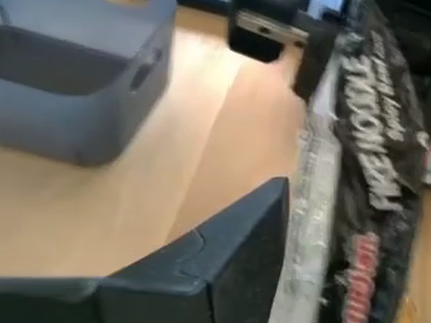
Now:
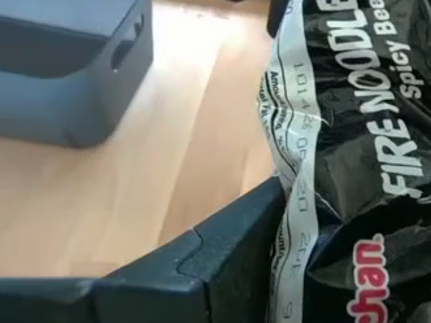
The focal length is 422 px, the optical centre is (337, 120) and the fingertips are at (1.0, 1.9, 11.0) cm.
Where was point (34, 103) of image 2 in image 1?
[49, 118]
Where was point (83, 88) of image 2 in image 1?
[100, 108]
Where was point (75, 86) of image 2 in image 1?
[93, 105]
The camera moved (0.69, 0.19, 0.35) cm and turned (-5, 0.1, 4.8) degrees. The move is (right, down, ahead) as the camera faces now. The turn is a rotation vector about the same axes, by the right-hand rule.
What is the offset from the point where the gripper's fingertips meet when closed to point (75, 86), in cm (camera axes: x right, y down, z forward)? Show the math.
Match in image 1: (93, 105)
Lens distortion: small
With the camera's turn undone = (93, 105) rotated by (5, -0.1, -4.8) degrees = (89, 89)
Parallax in x = 89 − 75 = 14 px
Pixels from centre = 89 − 337 = -248 px
Depth = (focal length × move right − pixels from centre × move ahead) / parallax = (422 × 0.69 − (-248) × 0.35) / 14 = (291.18 − (-86.8)) / 14 = 377.98 / 14 = 27.0 cm
Right of the camera = (x − centre x) × depth / focal length = (75 − 337) × 27.0 / 422 = -16.8 cm
Down from the camera = (y − centre y) × depth / focal length = (86 − 120) × 27.0 / 422 = -2.2 cm
From the fingertips = (right, down, depth) − fingertips = (-16.8, -2.2, 27.0) − (1.0, 1.9, 11.0) = (-17.8, -4.1, 16.0) cm
Is that point where the fingertips would close? no
